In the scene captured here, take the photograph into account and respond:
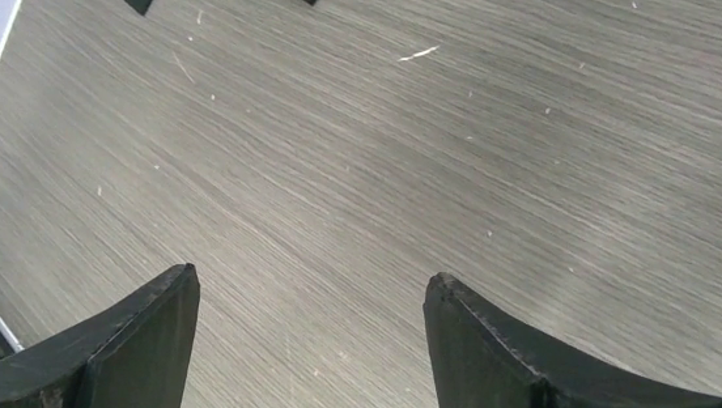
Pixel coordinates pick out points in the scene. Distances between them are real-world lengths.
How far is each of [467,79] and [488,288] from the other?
11.7 cm

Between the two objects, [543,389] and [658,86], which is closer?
[543,389]

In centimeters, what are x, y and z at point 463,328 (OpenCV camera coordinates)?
(2.0, 2.4, 11.2)

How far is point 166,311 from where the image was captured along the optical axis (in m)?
0.120

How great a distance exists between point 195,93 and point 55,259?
207 mm

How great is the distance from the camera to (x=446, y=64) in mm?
332

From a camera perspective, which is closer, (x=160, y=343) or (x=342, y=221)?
(x=160, y=343)

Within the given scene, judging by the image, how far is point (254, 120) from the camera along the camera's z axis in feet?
1.290

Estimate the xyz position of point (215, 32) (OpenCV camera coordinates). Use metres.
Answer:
(-0.110, -0.128, 0.418)

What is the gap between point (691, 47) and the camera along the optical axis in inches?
10.90

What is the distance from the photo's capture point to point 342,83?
363 millimetres

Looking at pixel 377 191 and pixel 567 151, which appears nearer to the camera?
pixel 567 151

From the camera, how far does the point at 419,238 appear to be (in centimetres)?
32.9

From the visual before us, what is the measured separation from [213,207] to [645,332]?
27.9 cm

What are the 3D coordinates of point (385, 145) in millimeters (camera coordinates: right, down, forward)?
(14, -35, 344)

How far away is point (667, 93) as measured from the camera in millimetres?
279

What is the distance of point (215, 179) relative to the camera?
1.326ft

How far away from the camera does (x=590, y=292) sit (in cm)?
28.5

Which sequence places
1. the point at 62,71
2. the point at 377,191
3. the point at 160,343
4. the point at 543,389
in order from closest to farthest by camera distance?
the point at 543,389
the point at 160,343
the point at 377,191
the point at 62,71

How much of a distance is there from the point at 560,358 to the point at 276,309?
296 millimetres

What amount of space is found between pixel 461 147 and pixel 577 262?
87 millimetres

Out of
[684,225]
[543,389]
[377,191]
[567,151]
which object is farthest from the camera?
[377,191]

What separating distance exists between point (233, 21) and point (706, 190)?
0.315 meters
